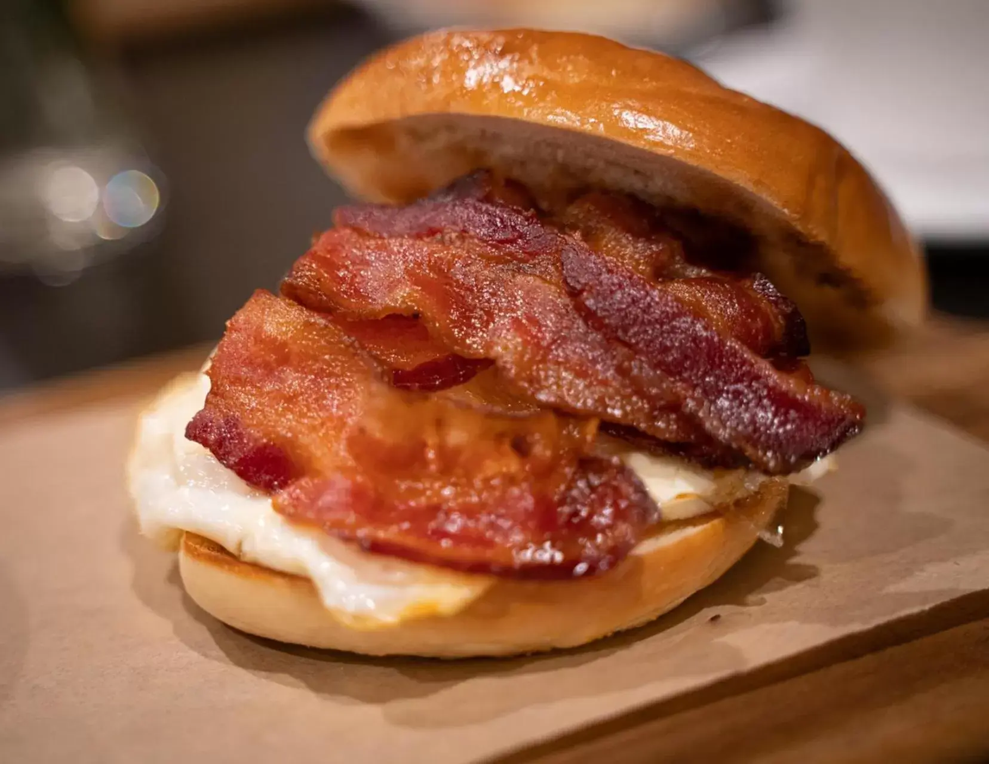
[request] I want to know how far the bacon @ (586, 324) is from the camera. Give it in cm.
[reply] about 22.9 centimetres
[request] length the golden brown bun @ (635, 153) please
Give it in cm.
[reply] about 10.7 centimetres
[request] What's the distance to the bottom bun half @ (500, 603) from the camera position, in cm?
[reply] about 21.5 centimetres
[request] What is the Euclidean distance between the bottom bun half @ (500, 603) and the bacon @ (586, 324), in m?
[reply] about 0.049 metres
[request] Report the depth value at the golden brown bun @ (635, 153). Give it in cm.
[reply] about 23.7 centimetres
